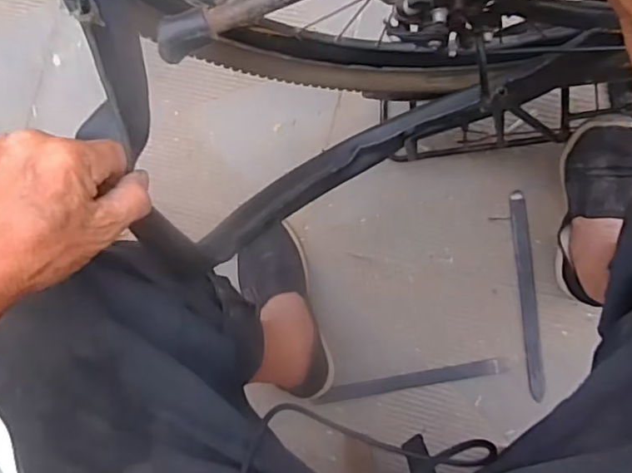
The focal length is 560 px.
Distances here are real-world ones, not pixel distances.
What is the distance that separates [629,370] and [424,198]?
503mm

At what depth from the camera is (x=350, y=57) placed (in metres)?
0.643

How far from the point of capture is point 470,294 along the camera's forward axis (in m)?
0.810

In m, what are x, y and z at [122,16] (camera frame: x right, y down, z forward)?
(-0.116, -0.133, 0.349)

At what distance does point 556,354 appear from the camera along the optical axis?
76.7 centimetres

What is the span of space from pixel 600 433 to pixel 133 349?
32.0 centimetres

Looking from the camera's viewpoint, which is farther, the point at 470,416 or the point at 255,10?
the point at 470,416

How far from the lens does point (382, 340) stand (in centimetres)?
82.9

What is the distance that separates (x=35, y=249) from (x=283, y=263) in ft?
1.713

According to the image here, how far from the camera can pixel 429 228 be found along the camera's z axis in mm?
826

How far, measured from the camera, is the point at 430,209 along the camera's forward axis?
824mm

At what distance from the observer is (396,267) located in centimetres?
83.3

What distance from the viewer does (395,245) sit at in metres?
0.834

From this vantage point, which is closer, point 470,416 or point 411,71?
point 411,71

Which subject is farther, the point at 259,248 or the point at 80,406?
the point at 259,248

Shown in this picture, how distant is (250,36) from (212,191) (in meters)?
0.362

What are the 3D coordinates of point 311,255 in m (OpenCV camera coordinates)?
(-0.005, 0.029, 0.855)

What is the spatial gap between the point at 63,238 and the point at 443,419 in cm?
63.6

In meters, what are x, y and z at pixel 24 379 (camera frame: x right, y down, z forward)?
(-0.187, 0.093, 0.377)

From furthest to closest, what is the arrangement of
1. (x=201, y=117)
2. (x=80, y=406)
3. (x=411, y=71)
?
(x=201, y=117)
(x=411, y=71)
(x=80, y=406)

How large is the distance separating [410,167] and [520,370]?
0.330m

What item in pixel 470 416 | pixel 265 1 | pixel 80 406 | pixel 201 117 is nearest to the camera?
pixel 265 1

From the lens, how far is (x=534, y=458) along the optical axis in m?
0.397
